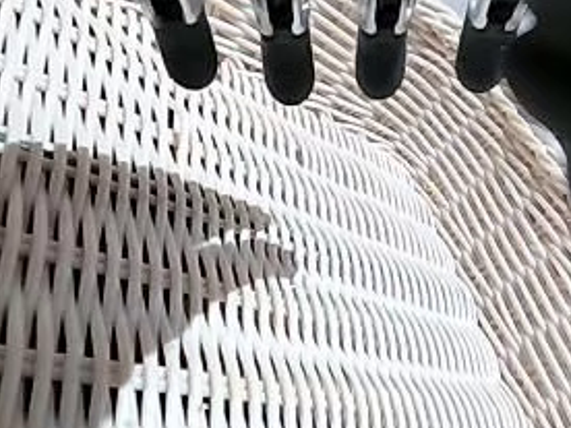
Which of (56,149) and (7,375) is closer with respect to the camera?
(7,375)

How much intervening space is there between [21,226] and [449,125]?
213 mm

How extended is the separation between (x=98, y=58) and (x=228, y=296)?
0.256 feet

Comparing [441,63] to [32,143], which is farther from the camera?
[441,63]

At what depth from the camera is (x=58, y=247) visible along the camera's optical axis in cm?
13.4

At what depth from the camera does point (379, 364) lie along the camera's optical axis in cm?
18.7

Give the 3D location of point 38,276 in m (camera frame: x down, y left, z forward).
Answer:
(0.012, 0.048, 0.127)

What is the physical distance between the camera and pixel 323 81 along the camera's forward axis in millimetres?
269

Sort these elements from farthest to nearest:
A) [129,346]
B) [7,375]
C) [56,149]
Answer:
[56,149] → [129,346] → [7,375]

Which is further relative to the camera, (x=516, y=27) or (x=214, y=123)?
(x=214, y=123)

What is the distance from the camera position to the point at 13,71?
15.9 centimetres

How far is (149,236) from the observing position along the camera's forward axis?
155mm

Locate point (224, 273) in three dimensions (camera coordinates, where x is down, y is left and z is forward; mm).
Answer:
(16, 16, 165)

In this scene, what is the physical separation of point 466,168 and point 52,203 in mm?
198

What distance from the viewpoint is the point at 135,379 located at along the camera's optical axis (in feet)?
0.415

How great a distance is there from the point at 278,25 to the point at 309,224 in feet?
0.269

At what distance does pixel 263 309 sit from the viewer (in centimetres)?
16.7

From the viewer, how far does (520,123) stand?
28.1 cm

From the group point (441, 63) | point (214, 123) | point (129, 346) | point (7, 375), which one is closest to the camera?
point (7, 375)

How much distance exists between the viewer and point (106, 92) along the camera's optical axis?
17.8cm

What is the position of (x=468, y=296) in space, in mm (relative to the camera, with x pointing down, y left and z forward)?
(33, -73, 255)

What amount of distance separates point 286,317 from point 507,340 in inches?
4.42

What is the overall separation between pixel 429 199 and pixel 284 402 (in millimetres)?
162
